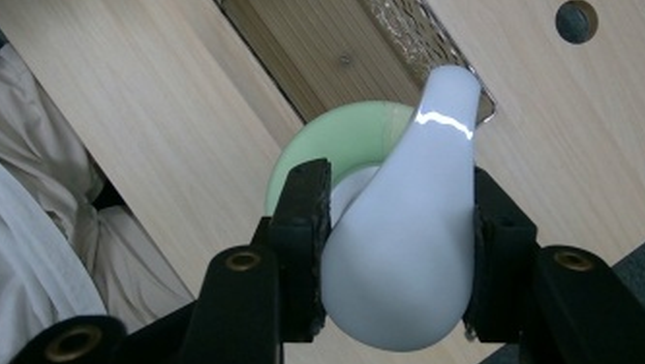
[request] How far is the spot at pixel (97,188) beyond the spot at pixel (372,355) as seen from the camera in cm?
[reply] approximately 10.7cm
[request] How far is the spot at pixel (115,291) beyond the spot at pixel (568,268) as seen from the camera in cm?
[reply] approximately 42.5cm
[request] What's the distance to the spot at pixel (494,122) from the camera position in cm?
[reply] approximately 44.7cm
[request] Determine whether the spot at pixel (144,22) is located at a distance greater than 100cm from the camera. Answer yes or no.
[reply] no
